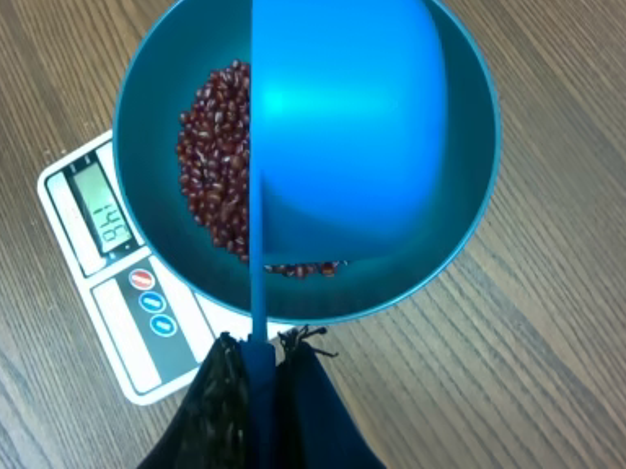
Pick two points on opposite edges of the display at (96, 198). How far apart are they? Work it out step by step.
Actual size ≈ 5.3 cm
Edge pixels: (83, 168), (118, 247)
Size in the image = √((118 - 83)² + (247 - 168)²) = 86 px
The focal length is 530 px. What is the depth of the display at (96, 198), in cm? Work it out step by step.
Distance from the camera = focal length × actual size / size in the image = 530 × 5.3 / 86 = 32.7 cm
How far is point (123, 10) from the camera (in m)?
0.362
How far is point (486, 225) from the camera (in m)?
0.316
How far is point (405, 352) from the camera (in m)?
0.303
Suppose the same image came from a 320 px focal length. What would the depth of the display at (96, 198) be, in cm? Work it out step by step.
Distance from the camera = focal length × actual size / size in the image = 320 × 5.3 / 86 = 19.7 cm
